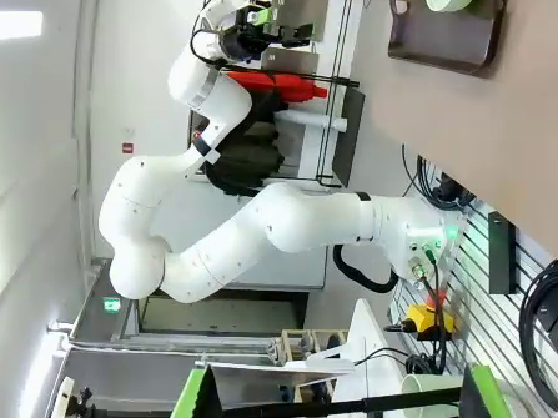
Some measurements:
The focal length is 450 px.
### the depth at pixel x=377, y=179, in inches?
Close to 139.9 in.

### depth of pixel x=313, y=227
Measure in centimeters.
Looks like 86.9 cm.

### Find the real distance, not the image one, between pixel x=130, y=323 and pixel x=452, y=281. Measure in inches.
175.4 in

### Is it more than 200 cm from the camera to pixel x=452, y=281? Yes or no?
no

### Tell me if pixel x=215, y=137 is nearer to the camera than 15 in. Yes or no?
no

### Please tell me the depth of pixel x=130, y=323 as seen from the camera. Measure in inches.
Approximately 185.6 in.

